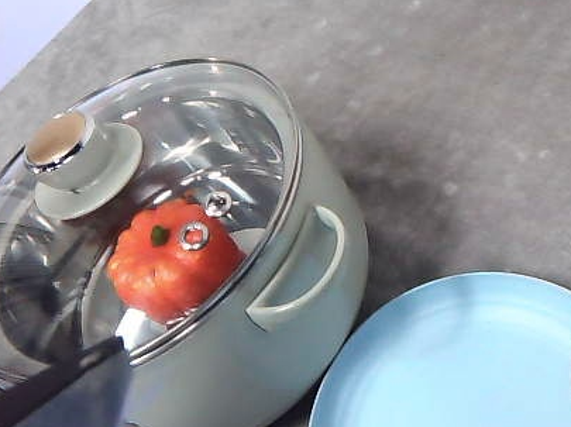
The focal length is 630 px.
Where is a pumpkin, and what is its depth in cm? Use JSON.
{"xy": [164, 272], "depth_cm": 39.2}
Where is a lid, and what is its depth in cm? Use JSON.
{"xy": [182, 133], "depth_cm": 46.7}
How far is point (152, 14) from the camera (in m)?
0.80
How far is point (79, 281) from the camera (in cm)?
48.1
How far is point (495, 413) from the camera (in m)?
0.37
